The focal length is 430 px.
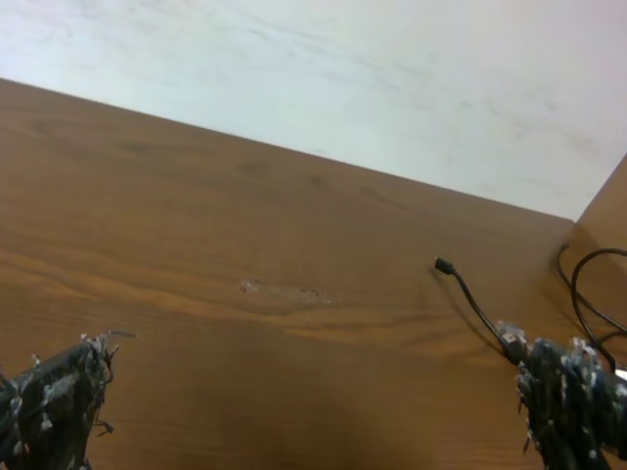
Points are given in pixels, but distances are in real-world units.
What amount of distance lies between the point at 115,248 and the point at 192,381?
0.471 ft

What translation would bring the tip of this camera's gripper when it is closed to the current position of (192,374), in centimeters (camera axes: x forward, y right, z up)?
(18.3, -7.7, -5.8)

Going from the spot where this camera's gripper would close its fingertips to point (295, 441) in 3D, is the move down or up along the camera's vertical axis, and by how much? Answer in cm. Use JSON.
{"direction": "down", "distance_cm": 9.4}

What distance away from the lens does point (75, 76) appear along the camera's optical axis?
545mm

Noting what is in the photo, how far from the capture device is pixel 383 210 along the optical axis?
0.546 metres

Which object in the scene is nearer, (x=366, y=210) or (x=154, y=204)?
(x=154, y=204)

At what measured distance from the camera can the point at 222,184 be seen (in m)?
0.484

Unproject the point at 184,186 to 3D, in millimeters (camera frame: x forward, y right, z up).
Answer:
(461, -141, 54)

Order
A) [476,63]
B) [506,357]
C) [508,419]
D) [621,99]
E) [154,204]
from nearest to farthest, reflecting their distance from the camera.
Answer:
[508,419]
[506,357]
[154,204]
[476,63]
[621,99]

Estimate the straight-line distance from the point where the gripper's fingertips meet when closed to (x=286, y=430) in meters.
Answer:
0.194

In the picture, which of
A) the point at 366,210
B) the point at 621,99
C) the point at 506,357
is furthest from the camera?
the point at 621,99

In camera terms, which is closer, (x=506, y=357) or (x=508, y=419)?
(x=508, y=419)

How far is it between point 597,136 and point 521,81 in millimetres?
160

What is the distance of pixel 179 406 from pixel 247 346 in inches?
2.63

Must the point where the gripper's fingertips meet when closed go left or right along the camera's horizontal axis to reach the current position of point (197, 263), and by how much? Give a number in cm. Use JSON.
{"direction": "left", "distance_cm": 9.8}

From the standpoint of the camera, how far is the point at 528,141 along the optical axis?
63.5 cm

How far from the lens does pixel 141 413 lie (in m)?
0.247

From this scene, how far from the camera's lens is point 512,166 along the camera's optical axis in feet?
2.154

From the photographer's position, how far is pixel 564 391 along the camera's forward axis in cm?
8.1

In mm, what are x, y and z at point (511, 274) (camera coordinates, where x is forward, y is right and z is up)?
(509, 236, -47)

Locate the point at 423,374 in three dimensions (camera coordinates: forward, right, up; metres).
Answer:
(0.339, 0.088, -0.111)

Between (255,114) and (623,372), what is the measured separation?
0.515m

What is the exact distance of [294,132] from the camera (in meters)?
0.606

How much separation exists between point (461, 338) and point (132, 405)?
0.280 metres

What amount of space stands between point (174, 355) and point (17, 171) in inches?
10.23

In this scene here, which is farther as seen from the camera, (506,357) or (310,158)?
(310,158)

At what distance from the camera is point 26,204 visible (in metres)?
0.363
